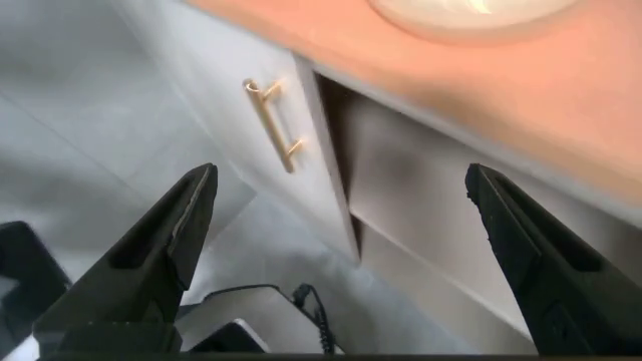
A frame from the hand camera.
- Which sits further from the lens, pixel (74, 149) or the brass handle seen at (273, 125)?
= pixel (74, 149)
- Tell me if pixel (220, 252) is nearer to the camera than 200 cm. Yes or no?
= Yes.
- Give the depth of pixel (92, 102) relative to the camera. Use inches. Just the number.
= 23.0
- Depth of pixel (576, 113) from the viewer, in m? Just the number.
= 0.147
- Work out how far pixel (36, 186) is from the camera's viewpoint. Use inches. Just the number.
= 23.3
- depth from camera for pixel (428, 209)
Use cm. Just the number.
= 51.4
